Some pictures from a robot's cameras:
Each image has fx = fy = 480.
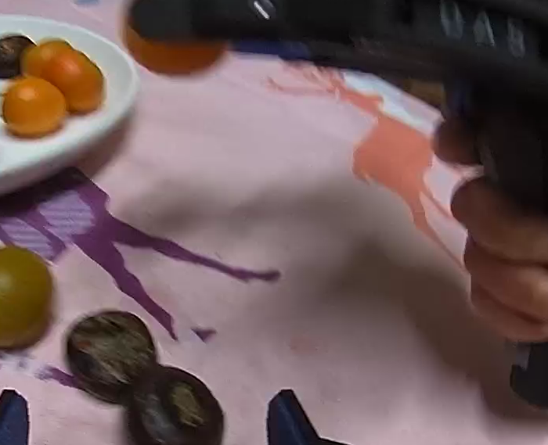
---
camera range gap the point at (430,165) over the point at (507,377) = 146 mm.
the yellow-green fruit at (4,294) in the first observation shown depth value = 146 mm.
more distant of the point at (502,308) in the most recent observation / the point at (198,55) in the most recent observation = The point at (502,308) in the most recent observation.
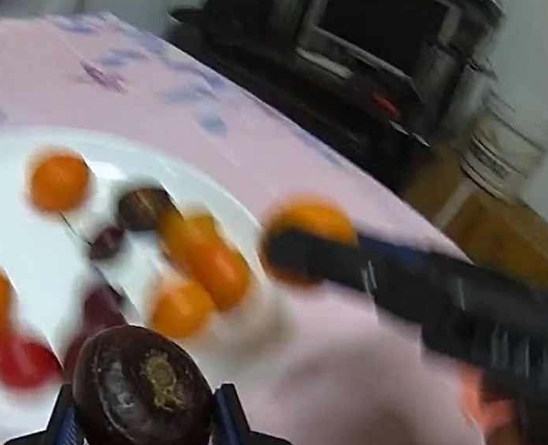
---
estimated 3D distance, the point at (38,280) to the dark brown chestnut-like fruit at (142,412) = 194 mm.
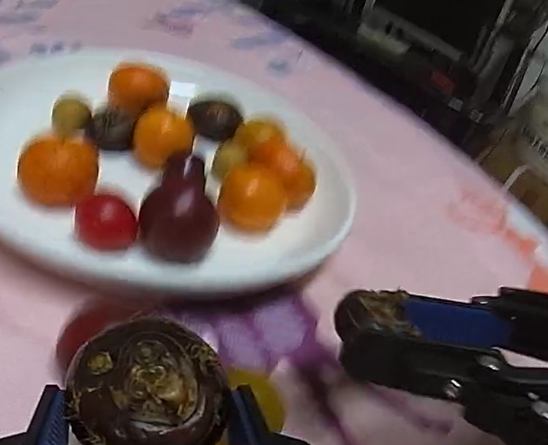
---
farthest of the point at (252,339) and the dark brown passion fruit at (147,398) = The point at (252,339).
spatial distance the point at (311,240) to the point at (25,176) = 161 mm.
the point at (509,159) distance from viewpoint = 1257 mm.
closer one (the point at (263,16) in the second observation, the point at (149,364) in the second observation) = The point at (149,364) in the second observation.
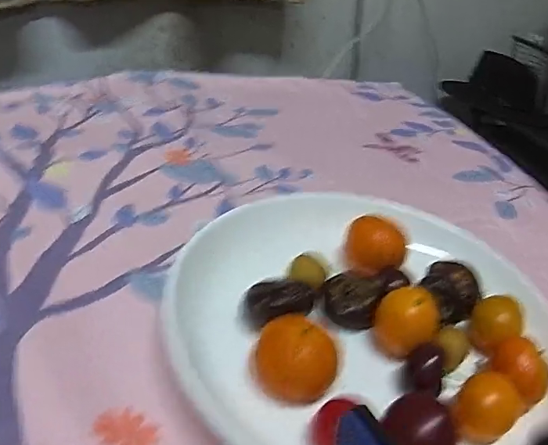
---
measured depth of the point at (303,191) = 426 mm.
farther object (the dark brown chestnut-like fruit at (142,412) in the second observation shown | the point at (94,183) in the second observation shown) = The point at (94,183) in the second observation shown.
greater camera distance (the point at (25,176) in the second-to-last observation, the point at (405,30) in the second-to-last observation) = The point at (405,30) in the second-to-last observation.
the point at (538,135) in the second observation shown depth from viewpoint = 1214 mm.
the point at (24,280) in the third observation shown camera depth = 201 mm.
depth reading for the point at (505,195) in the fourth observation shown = 477 mm.
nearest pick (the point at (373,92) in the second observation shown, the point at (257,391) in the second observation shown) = The point at (257,391) in the second observation shown.
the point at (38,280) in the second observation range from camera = 251 mm.
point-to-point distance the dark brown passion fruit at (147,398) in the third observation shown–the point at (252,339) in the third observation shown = 131 mm.
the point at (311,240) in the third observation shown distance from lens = 277 mm.
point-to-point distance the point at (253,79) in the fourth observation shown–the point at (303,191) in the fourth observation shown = 295 mm.
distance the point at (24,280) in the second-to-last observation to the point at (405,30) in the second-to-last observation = 1560 mm.
